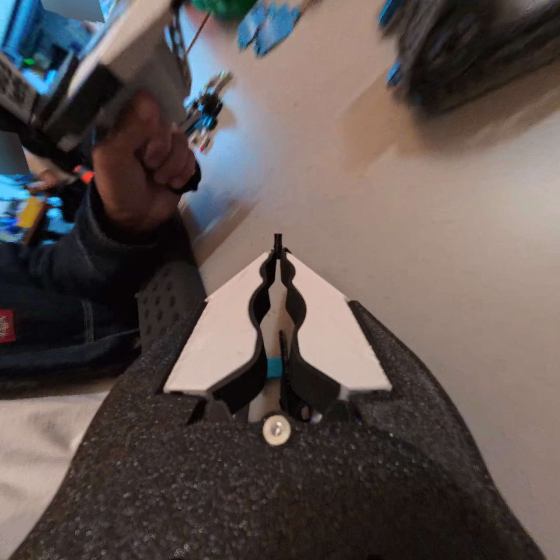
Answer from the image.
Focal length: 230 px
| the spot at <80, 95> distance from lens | 0.150 m |
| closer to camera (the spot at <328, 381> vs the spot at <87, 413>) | The spot at <328, 381> |
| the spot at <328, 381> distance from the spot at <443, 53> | 0.181 m |
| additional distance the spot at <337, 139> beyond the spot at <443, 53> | 0.063 m |
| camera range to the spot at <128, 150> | 0.195 m |
